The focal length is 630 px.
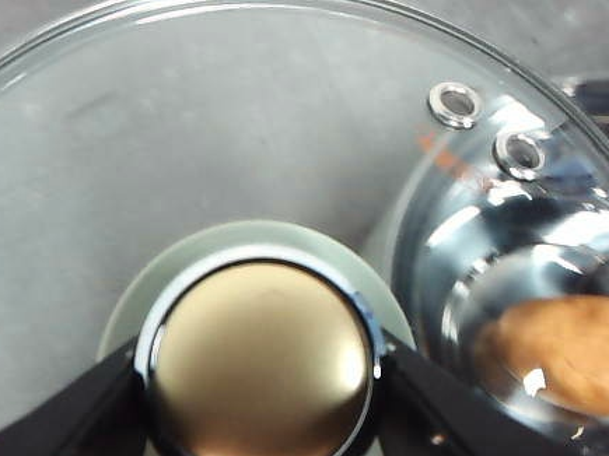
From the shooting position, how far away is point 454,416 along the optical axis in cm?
9.4

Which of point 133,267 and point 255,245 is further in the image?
point 133,267

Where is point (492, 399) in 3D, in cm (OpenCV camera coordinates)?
(9.9, 9.1, 34.6)

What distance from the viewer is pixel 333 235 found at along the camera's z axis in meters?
0.438

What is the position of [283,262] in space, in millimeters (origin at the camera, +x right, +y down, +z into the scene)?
(-4, 6, 112)

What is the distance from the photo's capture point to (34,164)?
43.7 cm

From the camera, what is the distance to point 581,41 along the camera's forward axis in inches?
19.89

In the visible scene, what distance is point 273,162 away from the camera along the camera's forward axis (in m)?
0.459

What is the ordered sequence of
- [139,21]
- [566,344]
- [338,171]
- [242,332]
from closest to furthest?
[242,332]
[139,21]
[566,344]
[338,171]

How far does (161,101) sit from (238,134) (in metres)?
0.063

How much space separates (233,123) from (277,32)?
0.079m

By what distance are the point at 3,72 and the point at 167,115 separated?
30.1 cm

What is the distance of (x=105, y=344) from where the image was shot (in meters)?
0.122

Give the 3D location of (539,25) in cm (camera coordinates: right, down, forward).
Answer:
(18.2, -15.7, 50.8)

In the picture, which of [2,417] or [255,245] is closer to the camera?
[255,245]

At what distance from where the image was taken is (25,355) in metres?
0.387

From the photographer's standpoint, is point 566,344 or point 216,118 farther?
point 216,118

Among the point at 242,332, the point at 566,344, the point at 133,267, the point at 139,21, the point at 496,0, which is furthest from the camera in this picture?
the point at 496,0

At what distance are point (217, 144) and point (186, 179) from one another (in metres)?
0.036

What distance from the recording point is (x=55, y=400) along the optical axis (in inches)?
3.79

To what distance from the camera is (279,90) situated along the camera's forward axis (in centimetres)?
47.5

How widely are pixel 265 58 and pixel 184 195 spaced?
12.4 centimetres

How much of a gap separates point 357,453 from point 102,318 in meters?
0.327
